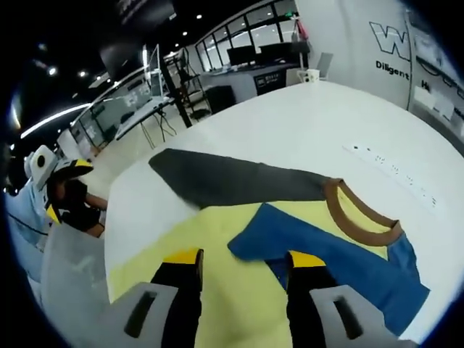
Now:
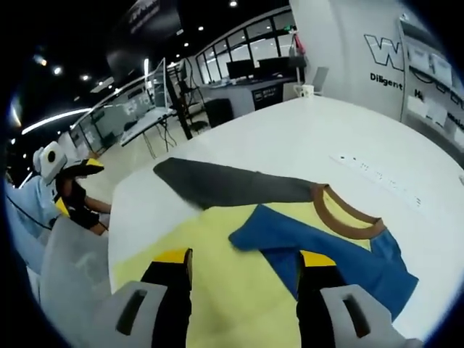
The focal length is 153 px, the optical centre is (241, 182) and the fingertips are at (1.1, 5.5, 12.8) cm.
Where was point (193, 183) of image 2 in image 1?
[190, 178]
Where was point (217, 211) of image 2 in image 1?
[216, 210]
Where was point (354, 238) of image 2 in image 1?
[371, 245]
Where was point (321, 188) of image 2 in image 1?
[335, 184]
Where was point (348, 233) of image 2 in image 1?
[364, 239]
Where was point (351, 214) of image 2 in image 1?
[369, 217]
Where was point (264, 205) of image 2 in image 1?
[269, 204]
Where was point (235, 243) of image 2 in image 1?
[237, 251]
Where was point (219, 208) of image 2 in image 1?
[217, 207]
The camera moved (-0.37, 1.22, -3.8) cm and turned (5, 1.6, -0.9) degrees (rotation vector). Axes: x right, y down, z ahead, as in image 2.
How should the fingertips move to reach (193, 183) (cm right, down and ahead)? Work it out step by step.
In image 1: (190, 178)
Lens distortion: small
With the camera's turn undone = (190, 178) rotated by (-5, -1.6, 0.9) degrees = (185, 191)
Disparity in x = 185 − 193 = -8 px, too small to triangulate
Estimated depth ≈ 33.8 cm
Right of the camera ≈ -11.0 cm
Down from the camera ≈ 0.4 cm
Offset = (right, down, depth) − fingertips = (-11.0, 0.4, 33.8) − (1.1, 5.5, 12.8) = (-12.1, -5.1, 21.0) cm
If I closed now, would that point be between the fingertips? no
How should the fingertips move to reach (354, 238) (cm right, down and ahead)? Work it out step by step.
In image 1: (371, 245)
Lens distortion: too large to triangulate
Estimated depth ≈ 16.4 cm
Right of the camera ≈ 16.3 cm
Down from the camera ≈ 8.1 cm
Offset = (right, down, depth) − fingertips = (16.3, 8.1, 16.4) − (1.1, 5.5, 12.8) = (15.2, 2.6, 3.6) cm
If I closed now, would that point be between the fingertips? no
